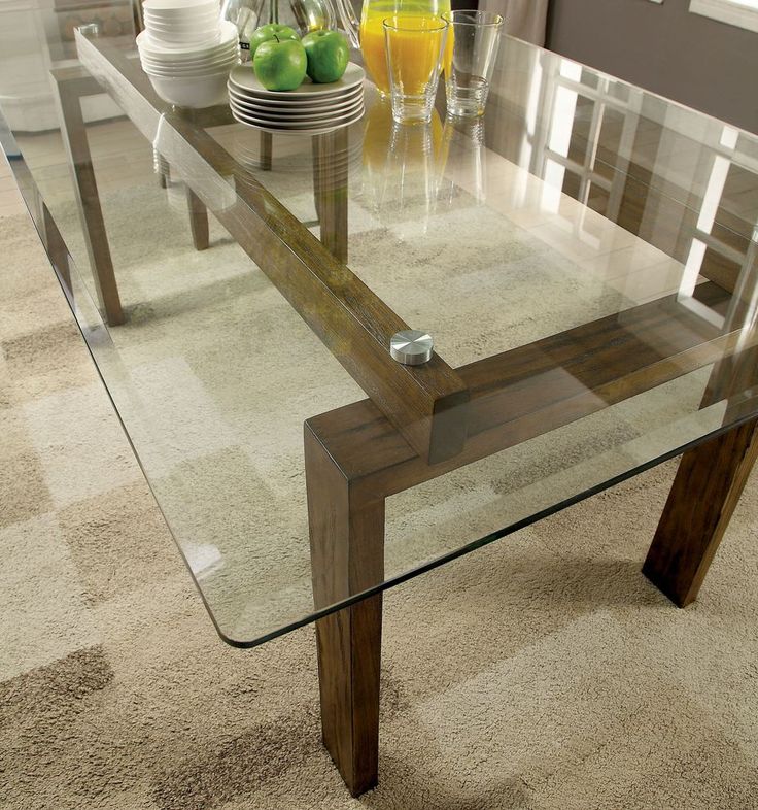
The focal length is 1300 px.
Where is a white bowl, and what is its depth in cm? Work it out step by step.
Pixel: (186, 51)
Opposite edges: (139, 51), (236, 40)
Size in pixels = √((236 - 139)² + (51 - 40)²) = 98 px
Physical size ≈ 15.8 cm
Depth = focal length × physical size / size in pixels = 1300 × 15.8 / 98 = 209.6 cm
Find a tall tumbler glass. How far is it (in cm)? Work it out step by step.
Pixel: (470, 60)
Opposite edges: (463, 114), (476, 11)
Size in pixels = √((476 - 463)² + (114 - 11)²) = 104 px
Physical size ≈ 17.4 cm
Depth = focal length × physical size / size in pixels = 1300 × 17.4 / 104 = 217.5 cm
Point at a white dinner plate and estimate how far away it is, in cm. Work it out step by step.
Pixel: (303, 91)
Opposite edges: (233, 85), (362, 83)
Size in pixels = √((362 - 233)² + (85 - 83)²) = 129 px
Physical size ≈ 20.3 cm
Depth = focal length × physical size / size in pixels = 1300 × 20.3 / 129 = 204.6 cm
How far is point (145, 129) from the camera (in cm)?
215.4
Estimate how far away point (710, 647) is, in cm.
199.0
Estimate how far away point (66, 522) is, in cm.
214.9
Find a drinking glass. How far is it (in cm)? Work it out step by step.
Pixel: (414, 65)
Opposite edges: (411, 123), (416, 17)
Size in pixels = √((416 - 411)² + (123 - 17)²) = 106 px
Physical size ≈ 16.8 cm
Depth = focal length × physical size / size in pixels = 1300 × 16.8 / 106 = 206.0 cm
